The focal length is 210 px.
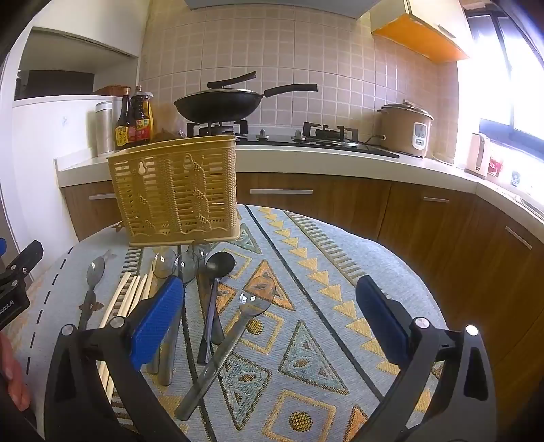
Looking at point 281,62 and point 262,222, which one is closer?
point 262,222

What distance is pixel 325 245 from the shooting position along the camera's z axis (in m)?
0.297

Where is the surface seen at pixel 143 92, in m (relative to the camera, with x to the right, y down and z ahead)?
(-0.576, -0.582, 0.691)

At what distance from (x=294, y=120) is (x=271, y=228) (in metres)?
0.776

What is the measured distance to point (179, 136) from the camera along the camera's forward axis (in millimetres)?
828

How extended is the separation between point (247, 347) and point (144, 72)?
1.217 meters

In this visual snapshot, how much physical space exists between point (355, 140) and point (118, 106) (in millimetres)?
1019

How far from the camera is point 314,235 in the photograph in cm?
31.8

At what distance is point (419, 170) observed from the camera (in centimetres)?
44.9

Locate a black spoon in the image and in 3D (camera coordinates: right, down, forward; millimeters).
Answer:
(213,296), at (-61, 80, 207)

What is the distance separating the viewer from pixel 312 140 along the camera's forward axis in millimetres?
633

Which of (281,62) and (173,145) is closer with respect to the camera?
(173,145)

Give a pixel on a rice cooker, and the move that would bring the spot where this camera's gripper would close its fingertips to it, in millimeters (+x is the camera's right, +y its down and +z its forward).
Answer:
[406,129], offset (605, -442, 592)

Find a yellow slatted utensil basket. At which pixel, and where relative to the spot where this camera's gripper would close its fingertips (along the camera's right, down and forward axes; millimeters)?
[177,190], offset (-122, -75, 123)

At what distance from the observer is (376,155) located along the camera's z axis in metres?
0.503

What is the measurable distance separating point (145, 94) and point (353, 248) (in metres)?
1.020

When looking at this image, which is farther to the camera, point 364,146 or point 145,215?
point 364,146

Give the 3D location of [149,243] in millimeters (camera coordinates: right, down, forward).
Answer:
(-183, 35, 279)

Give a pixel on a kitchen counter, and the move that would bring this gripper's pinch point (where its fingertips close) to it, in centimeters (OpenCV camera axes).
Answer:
[306, 153], offset (7.5, -17.9, 29.5)

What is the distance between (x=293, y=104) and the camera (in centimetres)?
88.8

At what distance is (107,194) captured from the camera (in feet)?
1.415

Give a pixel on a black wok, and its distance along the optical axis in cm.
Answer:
(221,105), 54.8 cm
